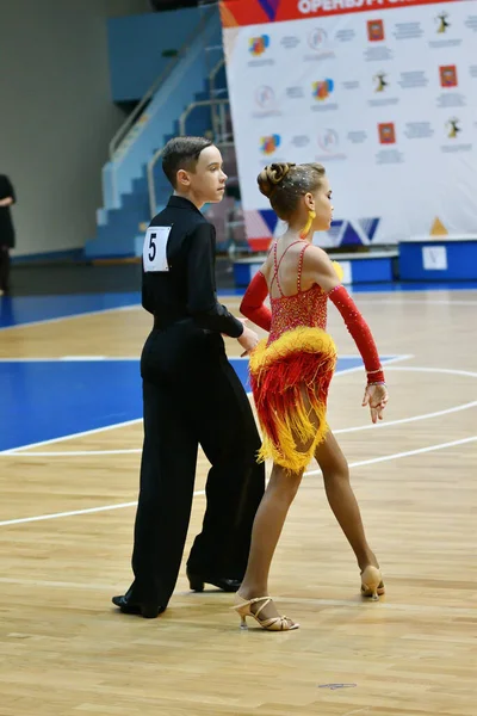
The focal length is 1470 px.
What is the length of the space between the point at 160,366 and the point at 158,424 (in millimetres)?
186

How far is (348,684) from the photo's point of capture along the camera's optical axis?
150 inches

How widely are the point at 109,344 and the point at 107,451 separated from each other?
16.5 feet

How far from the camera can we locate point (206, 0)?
25172mm

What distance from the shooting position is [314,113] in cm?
1678

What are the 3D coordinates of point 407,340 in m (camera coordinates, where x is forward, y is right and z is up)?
(11.54, 1.33, 0.14)

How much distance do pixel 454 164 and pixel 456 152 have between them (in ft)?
0.42

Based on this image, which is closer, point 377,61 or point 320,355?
point 320,355

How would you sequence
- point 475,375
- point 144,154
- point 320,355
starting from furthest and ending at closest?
point 144,154, point 475,375, point 320,355

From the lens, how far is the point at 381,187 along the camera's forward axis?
1644 centimetres

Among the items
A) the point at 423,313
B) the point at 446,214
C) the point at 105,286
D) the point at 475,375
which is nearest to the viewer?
the point at 475,375

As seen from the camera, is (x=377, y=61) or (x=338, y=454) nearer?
(x=338, y=454)

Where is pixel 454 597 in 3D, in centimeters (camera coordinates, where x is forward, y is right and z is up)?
(463, 68, -76)

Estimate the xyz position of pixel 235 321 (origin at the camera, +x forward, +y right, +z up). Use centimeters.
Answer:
(460, -1, 11)

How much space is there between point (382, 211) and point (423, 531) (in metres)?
11.1

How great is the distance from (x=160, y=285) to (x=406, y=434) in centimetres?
322

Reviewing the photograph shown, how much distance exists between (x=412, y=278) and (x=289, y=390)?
482 inches

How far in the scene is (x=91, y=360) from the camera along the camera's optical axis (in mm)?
11727

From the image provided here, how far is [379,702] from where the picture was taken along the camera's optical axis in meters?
3.65

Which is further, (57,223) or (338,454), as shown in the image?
(57,223)

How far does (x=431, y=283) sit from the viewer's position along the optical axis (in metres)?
16.2

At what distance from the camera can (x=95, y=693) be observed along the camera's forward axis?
3867 mm

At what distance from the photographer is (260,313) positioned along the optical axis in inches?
190
